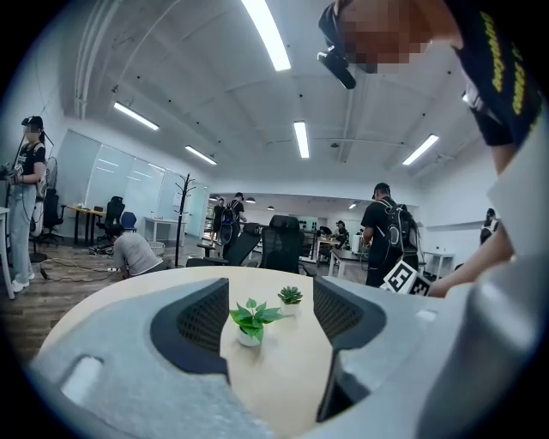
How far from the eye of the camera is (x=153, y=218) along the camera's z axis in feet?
9.426

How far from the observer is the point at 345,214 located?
13.502ft

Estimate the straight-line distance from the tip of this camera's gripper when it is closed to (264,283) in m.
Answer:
0.526

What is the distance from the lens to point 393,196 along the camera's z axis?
10.574ft

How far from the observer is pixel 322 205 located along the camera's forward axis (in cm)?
439.0

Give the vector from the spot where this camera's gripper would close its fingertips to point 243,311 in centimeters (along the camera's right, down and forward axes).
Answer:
(-7.3, 15.1, 12.4)

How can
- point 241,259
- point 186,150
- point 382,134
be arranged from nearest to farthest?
point 241,259
point 382,134
point 186,150

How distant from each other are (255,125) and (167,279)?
3.889 metres

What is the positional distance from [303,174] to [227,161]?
317.7cm

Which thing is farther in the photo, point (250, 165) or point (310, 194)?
point (250, 165)

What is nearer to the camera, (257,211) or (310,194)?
(310,194)

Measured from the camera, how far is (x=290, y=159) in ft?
14.013

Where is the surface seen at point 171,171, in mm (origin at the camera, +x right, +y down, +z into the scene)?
(-3529, -1493, 3645)

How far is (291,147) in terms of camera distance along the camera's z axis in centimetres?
386.5

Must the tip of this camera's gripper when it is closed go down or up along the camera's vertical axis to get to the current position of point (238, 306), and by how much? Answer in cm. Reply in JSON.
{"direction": "down", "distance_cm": 14.8}

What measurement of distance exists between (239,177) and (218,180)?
1.059 m

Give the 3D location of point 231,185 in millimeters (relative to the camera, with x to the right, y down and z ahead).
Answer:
(-1681, -1170, 4894)

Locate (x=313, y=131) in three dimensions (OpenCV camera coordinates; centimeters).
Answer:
(104.6, -221.6, 299.9)

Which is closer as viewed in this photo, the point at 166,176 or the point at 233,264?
the point at 233,264

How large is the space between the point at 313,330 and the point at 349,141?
3.818m

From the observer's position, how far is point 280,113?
2628 mm

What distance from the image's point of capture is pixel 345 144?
2989mm

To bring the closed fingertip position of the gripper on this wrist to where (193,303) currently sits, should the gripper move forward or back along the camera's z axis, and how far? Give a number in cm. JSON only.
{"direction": "back", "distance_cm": 6.0}

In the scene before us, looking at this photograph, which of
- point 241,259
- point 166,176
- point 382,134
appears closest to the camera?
point 241,259

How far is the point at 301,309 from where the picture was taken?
37.4 centimetres

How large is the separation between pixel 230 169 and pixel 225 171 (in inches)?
10.27

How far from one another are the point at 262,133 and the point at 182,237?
410.2 centimetres
